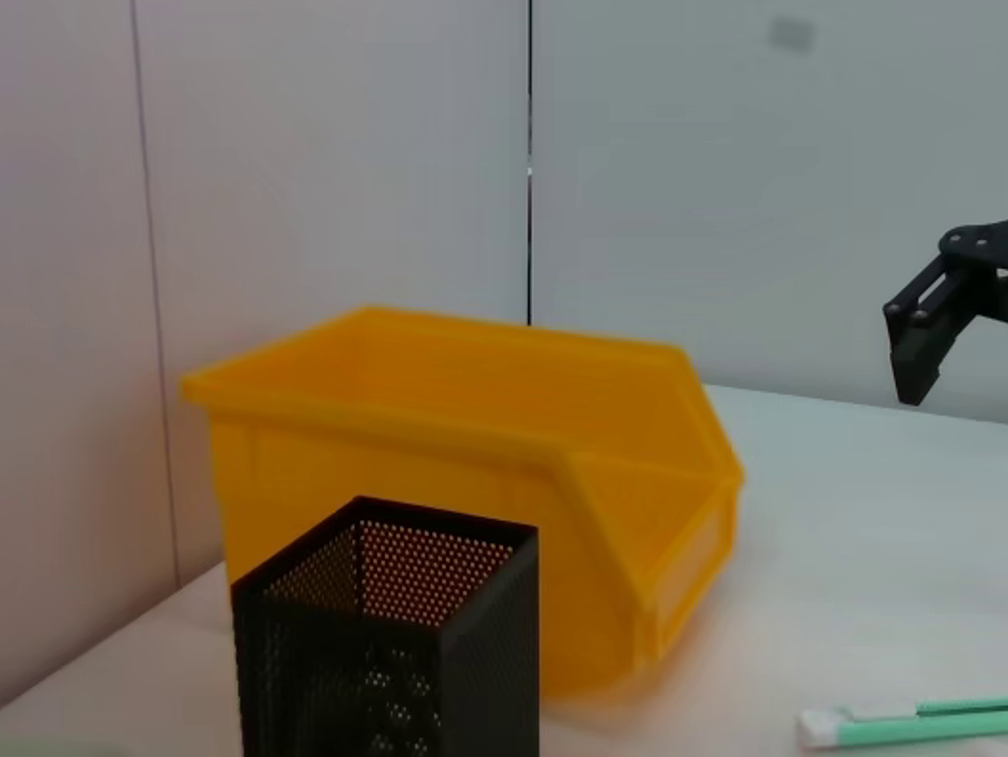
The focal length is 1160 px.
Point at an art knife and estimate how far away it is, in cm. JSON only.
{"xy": [955, 719], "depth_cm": 46.2}
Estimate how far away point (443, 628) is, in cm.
33.0
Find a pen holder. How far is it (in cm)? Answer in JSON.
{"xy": [380, 624], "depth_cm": 33.4}
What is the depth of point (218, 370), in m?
0.517
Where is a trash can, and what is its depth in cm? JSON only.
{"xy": [477, 473], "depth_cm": 46.2}
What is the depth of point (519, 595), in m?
0.378
